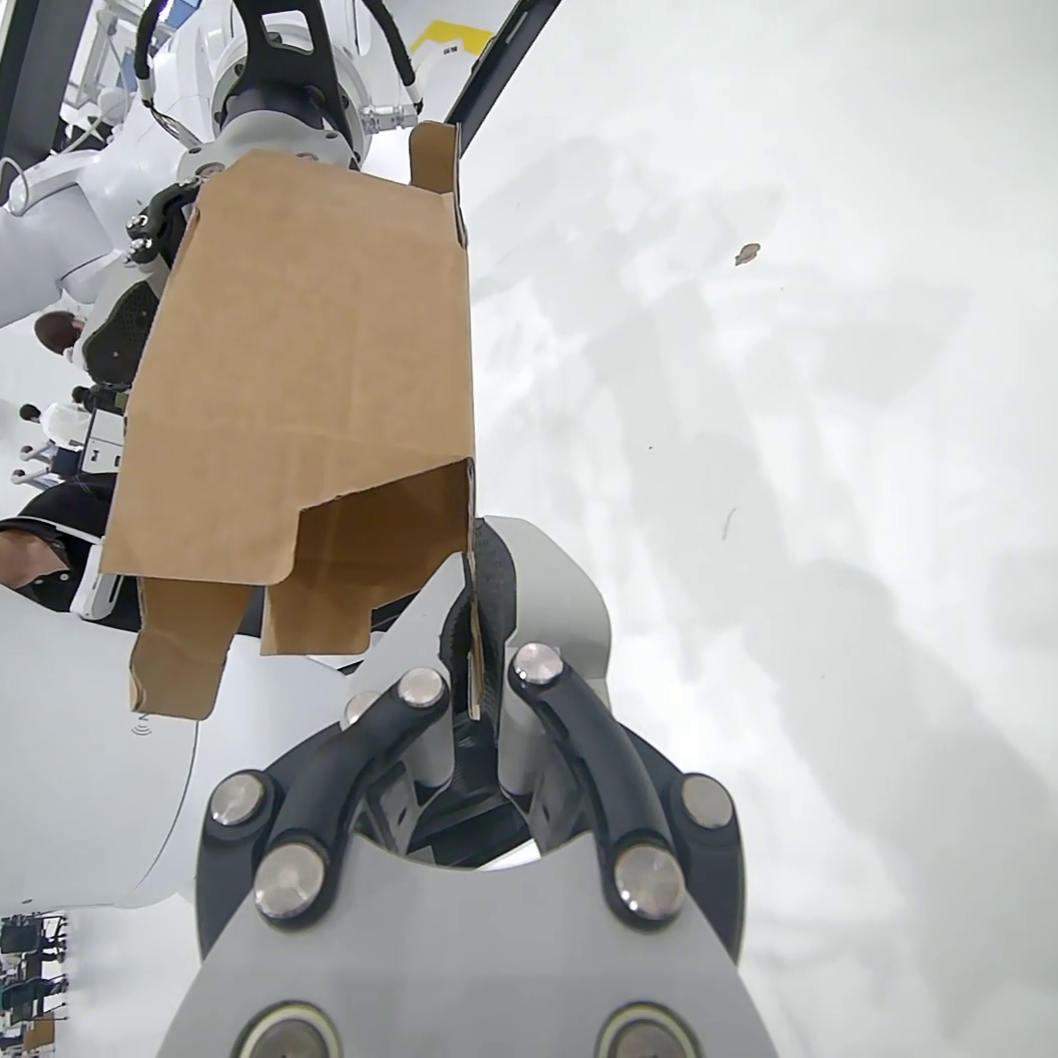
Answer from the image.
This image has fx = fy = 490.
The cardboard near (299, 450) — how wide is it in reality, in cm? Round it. 8cm
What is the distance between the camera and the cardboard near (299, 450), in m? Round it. 0.11m
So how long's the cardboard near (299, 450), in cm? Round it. 16cm
